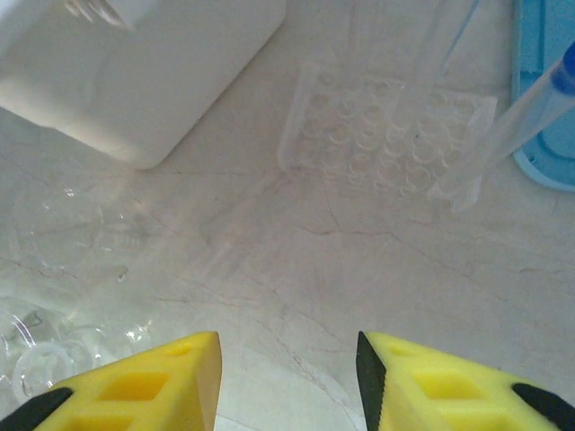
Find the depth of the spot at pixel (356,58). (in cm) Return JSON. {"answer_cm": 28.7}
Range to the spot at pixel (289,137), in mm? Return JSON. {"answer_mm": 245}
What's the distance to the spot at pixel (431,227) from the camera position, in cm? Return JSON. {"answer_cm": 25.2}
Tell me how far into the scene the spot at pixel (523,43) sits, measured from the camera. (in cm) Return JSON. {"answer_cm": 26.9}
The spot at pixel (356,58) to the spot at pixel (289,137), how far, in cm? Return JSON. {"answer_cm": 10.1}
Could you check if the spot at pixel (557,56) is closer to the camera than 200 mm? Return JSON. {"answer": false}
